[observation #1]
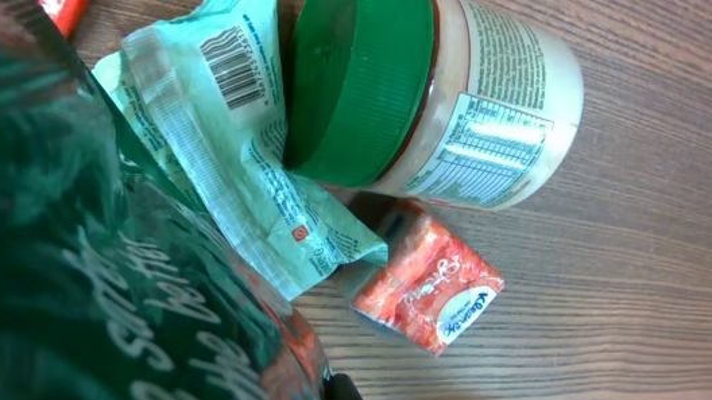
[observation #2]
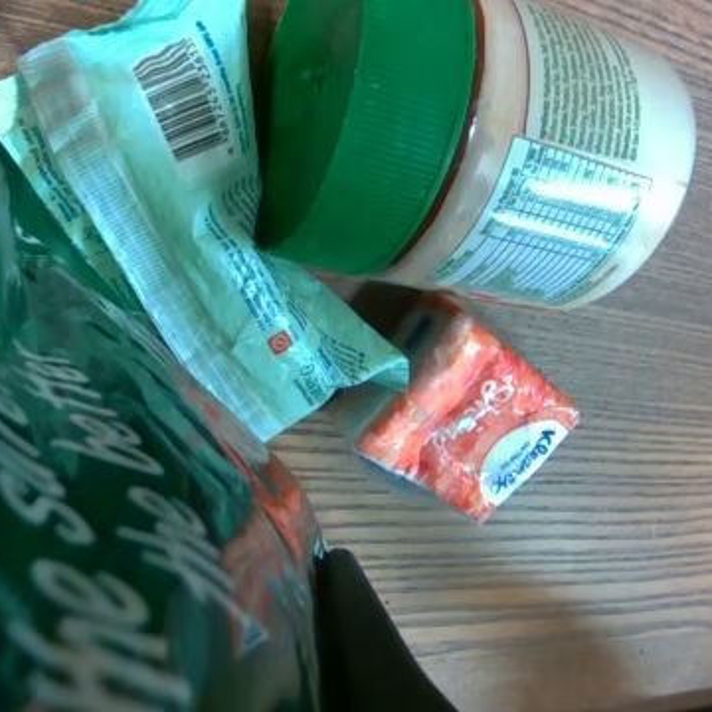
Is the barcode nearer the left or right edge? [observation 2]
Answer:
left
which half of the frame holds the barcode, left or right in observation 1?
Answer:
left
